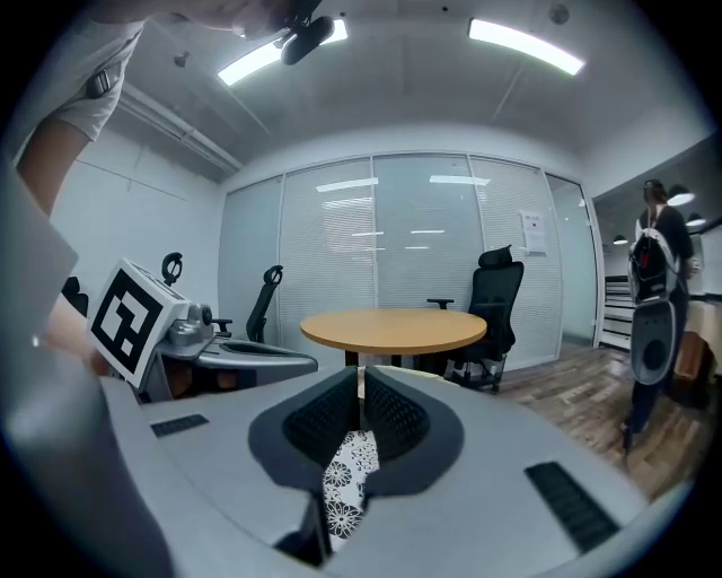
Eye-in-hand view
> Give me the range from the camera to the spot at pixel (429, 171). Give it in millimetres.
About 1500 mm
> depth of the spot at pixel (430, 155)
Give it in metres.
About 1.496 m
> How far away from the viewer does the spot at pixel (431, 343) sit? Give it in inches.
About 18.7 in
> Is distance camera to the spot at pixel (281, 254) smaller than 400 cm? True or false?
True
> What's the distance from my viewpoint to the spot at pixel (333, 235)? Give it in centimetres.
About 165.4 cm
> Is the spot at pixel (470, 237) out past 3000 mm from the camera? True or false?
False
